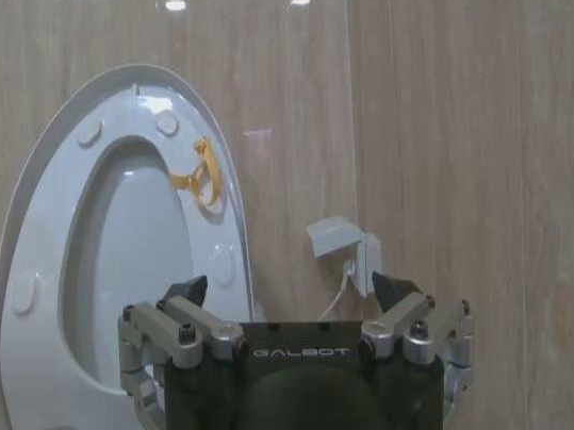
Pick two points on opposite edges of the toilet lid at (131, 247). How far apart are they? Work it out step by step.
True span ≈ 36.5 cm
Edge pixels: (1, 247), (246, 247)
Span in the image = 246 - 1 = 245 px
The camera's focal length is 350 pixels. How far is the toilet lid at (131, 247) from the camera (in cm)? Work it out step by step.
Distance from the camera = focal length × true span / span in the image = 350 × 36.5 / 245 = 52.1 cm
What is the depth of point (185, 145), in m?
0.559
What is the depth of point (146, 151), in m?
0.587
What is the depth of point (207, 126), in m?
0.579
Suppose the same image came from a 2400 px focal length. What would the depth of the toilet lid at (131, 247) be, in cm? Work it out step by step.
Distance from the camera = focal length × true span / span in the image = 2400 × 36.5 / 245 = 357.6 cm
